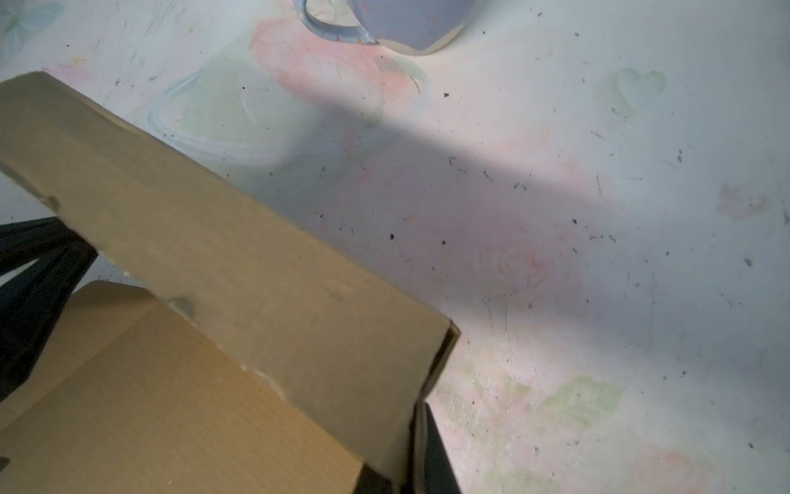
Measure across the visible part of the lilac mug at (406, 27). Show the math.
Physical size ≈ 11.5 cm
Endpoints: (307, 27), (462, 27)
Size in the image = 462 - 307 = 155 px
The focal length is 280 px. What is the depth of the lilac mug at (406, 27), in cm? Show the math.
Distance = focal length × physical size / size in the image = 280 × 11.5 / 155 = 20.8 cm
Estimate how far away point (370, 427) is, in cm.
6.9
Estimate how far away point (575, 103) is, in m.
0.218
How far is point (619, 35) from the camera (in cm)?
22.2
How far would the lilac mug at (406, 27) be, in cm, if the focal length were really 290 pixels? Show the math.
Distance = focal length × physical size / size in the image = 290 × 11.5 / 155 = 21.5 cm
